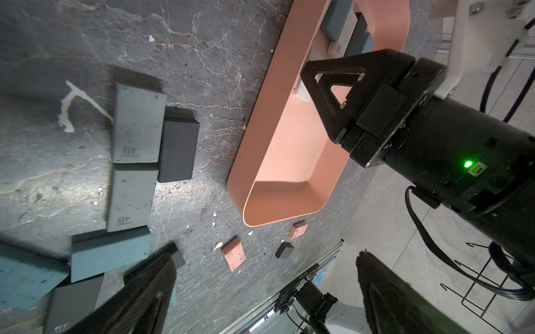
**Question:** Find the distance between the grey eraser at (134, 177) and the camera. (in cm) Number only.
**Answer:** 12.2

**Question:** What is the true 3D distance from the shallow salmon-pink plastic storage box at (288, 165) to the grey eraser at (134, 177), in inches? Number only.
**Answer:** 6.9

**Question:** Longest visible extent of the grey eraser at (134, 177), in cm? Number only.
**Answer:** 4.6

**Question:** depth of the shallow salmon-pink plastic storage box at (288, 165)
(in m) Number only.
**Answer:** 0.253

